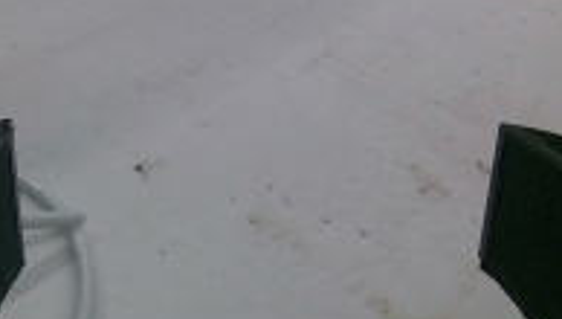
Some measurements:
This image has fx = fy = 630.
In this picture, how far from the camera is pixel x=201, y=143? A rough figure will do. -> around 0.27 m
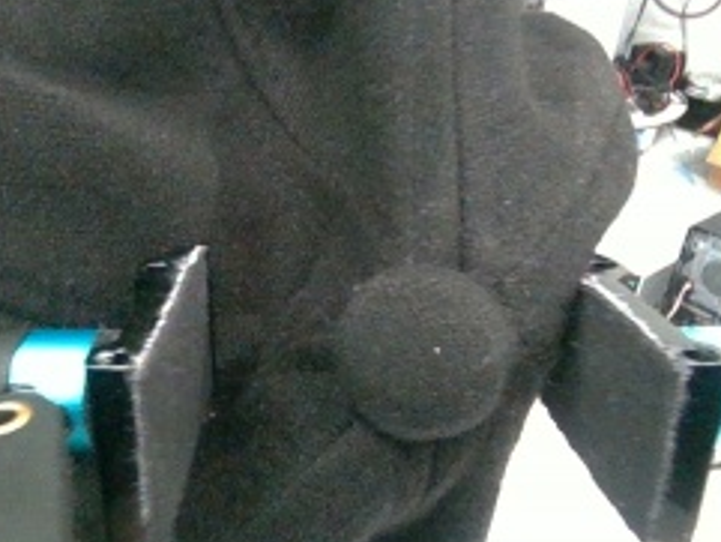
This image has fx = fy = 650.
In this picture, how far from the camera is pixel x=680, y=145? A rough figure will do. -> around 2.76 m
